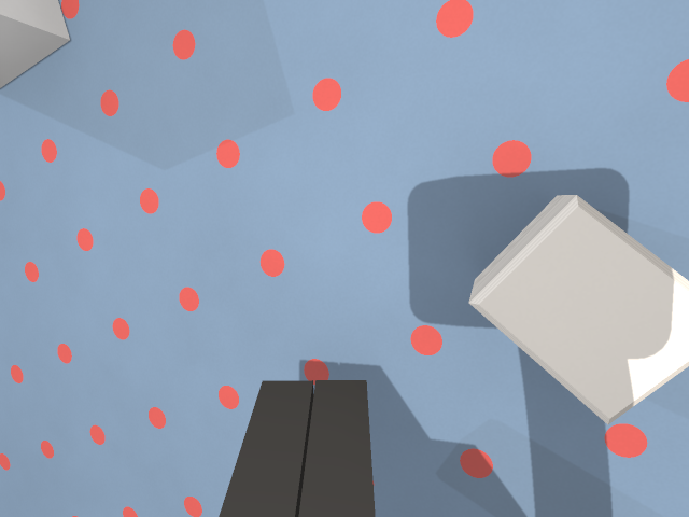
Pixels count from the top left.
how much do i slide the jaws over and up or down so they're lined up on the block located at (589, 306)
=> Jog 5.3 cm right and 4.1 cm up.
how much do i slide the jaws over and up or down so they're lined up on point (567, 58)
=> Jog 5.9 cm right and 8.5 cm up.
how much do i slide the jaws over and up or down so they're lined up on point (538, 59)
=> Jog 5.3 cm right and 8.5 cm up.
Looking at the image, how far left or right of the fingertips is point (303, 357)?
=> It comes to 0.6 cm left.
Tell me the along-axis distance from the gripper's tips to point (567, 58).
=> Approximately 1.6 cm.
